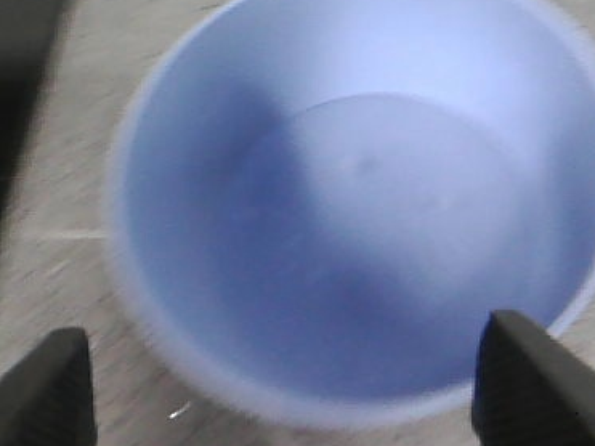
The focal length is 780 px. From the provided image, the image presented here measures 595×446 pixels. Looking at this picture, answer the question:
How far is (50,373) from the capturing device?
0.097 metres

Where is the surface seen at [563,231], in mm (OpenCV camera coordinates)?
(80, 2, 237)

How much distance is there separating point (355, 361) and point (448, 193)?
70 millimetres

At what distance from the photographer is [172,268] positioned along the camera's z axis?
0.258 meters

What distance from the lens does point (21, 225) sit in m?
0.324

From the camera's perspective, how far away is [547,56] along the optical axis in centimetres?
23.5

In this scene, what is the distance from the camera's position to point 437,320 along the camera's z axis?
25.8 cm

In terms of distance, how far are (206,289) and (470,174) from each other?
10.1cm

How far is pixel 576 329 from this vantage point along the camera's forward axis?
0.270 metres

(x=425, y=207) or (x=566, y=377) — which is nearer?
(x=566, y=377)

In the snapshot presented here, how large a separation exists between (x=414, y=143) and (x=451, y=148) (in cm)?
1.3

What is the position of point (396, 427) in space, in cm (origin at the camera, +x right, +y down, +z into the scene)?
(3.3, 6.7, 26.4)

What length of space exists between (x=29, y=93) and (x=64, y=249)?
8.1 cm

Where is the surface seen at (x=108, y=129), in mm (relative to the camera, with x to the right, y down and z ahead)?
(-82, -41, 339)

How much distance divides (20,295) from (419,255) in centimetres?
15.5

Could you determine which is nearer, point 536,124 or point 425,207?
point 536,124

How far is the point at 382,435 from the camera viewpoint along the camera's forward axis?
264mm

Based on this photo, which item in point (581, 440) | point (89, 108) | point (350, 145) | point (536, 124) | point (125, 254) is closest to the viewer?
point (581, 440)

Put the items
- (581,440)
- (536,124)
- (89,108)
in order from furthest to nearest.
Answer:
(89,108) → (536,124) → (581,440)

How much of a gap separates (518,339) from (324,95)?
0.640ft

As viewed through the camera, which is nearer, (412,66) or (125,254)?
(125,254)

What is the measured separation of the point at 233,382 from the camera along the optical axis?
0.208 m

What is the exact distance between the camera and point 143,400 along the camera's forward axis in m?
0.283
